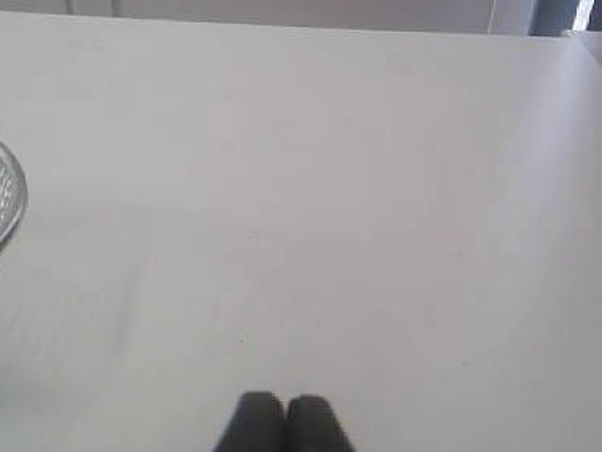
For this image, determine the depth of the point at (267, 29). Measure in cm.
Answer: Somewhere near 69.9 centimetres.
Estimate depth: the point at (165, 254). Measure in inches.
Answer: 16.3 inches from the camera.
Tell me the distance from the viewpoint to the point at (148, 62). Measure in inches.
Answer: 24.6 inches from the camera.
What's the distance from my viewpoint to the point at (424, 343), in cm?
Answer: 36.7 centimetres.
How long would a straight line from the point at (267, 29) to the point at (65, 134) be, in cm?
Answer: ~24.6 centimetres
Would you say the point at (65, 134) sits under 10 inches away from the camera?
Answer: no
